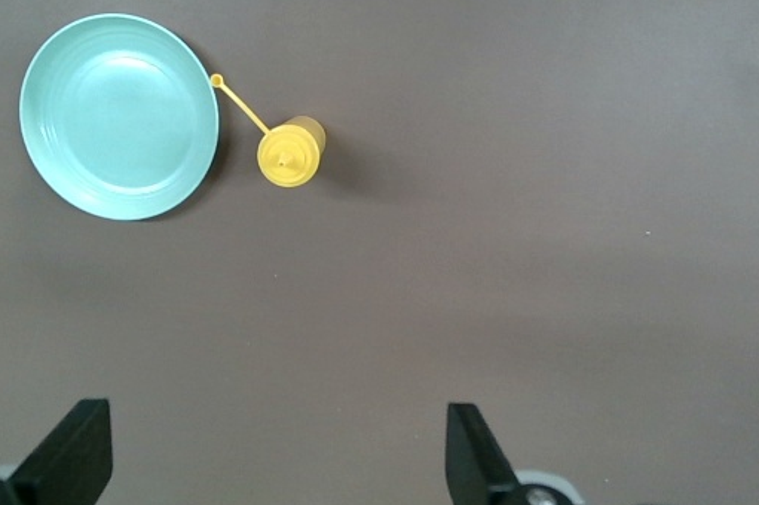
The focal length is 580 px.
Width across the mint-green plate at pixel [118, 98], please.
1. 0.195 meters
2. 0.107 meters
1
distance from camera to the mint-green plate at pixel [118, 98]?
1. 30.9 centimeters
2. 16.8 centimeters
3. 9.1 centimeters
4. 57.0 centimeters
4
